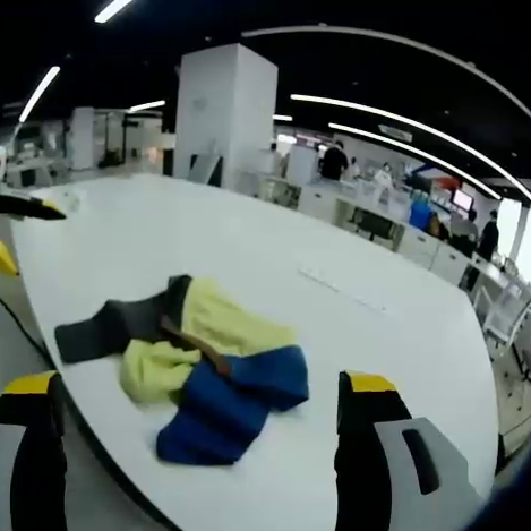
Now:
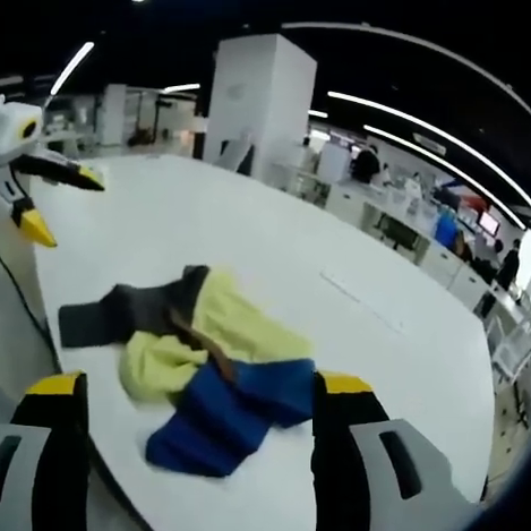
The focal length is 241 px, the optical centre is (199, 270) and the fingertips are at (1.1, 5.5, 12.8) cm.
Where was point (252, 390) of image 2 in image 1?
[247, 380]
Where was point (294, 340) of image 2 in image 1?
[279, 330]
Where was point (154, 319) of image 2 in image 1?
[147, 328]
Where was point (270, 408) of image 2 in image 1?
[265, 394]
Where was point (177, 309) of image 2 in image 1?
[167, 317]
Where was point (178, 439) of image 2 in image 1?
[184, 434]
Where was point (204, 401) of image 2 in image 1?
[203, 396]
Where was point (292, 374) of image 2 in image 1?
[282, 361]
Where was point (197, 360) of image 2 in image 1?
[191, 360]
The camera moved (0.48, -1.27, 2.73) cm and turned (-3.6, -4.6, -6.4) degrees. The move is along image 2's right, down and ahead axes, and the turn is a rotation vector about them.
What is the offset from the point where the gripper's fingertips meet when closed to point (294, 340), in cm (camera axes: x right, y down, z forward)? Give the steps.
Same point in image 1: (279, 330)
Lens distortion: small
Without the rotation = (279, 330) rotated by (3.6, 4.6, 6.4) degrees = (293, 325)
Disparity in y = 325 − 340 = -15 px
Pixels from centre = 325 − 270 = 55 px
Depth = (focal length × move down − pixels from centre × move ahead) ÷ disparity = (241 × (-1.27) − 55 × 2.73) ÷ (-15) = (-306.07 − 150.15) ÷ (-15) = -456.22 ÷ (-15) = 30.4 cm
Right of the camera ≈ 13.2 cm
Down from the camera ≈ 9.6 cm
Offset = (right, down, depth) − fingertips = (13.2, 9.6, 30.4) − (1.1, 5.5, 12.8) = (12.1, 4.1, 17.6) cm
If I closed now, would that point be between the fingertips? no
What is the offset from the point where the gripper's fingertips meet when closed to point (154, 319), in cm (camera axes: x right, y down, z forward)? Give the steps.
Same point in image 1: (147, 328)
Lens distortion: too large to triangulate
Estimated depth ≈ 34.2 cm
Right of the camera ≈ -6.5 cm
Down from the camera ≈ 7.2 cm
Offset = (right, down, depth) − fingertips = (-6.5, 7.2, 34.2) − (1.1, 5.5, 12.8) = (-7.6, 1.7, 21.4) cm
If I closed now, would that point be between the fingertips? no
